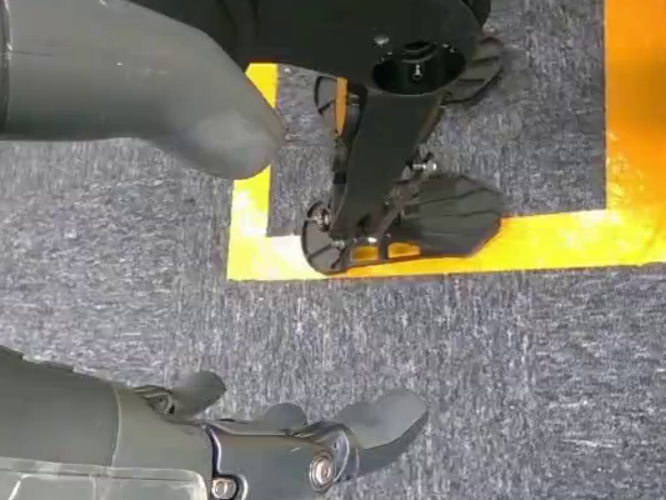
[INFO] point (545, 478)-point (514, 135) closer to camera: point (545, 478)
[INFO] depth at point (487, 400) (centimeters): 59.6
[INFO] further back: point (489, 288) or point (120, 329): point (120, 329)
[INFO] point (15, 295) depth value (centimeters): 91.6
